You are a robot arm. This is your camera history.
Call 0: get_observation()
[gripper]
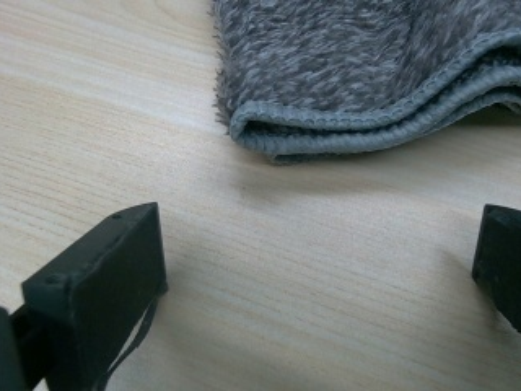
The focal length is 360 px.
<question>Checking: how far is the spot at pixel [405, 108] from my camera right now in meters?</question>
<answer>around 0.098 meters</answer>
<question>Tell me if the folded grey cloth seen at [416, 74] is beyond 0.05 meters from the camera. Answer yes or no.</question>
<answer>yes</answer>
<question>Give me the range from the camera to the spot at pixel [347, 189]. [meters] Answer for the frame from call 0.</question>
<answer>around 0.111 meters</answer>
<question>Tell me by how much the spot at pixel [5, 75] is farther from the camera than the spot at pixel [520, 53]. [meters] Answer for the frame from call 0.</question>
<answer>around 0.056 meters</answer>
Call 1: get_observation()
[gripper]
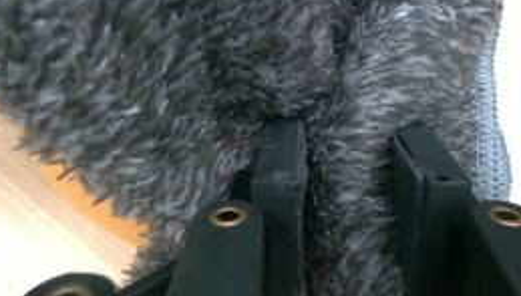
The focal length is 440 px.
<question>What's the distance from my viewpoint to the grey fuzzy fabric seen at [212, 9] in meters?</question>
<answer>around 0.081 meters</answer>
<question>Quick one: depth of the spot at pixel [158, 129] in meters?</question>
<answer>around 0.085 meters</answer>
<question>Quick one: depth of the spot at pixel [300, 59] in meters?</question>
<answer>around 0.089 meters</answer>
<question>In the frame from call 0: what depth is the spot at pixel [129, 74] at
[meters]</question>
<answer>around 0.142 meters</answer>
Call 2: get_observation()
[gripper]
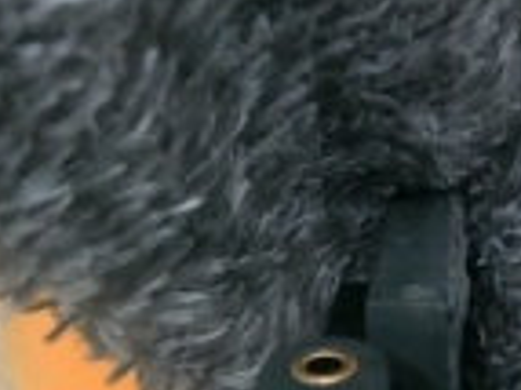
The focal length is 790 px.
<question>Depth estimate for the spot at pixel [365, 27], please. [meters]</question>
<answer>around 0.083 meters</answer>
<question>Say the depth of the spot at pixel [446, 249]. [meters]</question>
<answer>around 0.083 meters</answer>
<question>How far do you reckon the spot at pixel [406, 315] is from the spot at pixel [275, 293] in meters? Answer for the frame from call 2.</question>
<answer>around 0.020 meters</answer>
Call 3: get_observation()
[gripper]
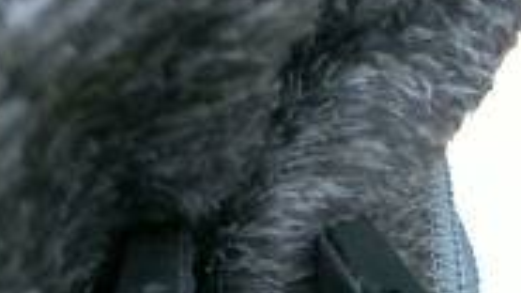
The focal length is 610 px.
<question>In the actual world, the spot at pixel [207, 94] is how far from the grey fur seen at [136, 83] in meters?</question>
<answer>around 0.011 meters</answer>
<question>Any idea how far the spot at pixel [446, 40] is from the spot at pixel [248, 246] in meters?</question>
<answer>around 0.045 meters</answer>
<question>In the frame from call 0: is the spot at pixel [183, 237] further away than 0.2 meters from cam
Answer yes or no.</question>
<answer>no</answer>
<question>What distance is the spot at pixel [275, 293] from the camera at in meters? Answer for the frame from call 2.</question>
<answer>around 0.091 meters</answer>
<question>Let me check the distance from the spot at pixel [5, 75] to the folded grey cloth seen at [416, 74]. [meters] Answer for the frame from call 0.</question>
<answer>around 0.152 meters</answer>
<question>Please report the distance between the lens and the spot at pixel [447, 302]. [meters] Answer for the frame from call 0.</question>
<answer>around 0.093 meters</answer>
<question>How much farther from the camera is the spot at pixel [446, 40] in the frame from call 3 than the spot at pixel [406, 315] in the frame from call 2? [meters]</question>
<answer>0.028 meters</answer>
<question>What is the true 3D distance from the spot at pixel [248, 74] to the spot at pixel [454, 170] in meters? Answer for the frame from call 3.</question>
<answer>around 0.102 meters</answer>
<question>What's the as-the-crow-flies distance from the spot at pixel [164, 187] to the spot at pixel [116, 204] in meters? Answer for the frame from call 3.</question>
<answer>around 0.008 meters</answer>
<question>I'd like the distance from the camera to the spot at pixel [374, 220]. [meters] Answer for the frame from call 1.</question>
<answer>around 0.089 meters</answer>
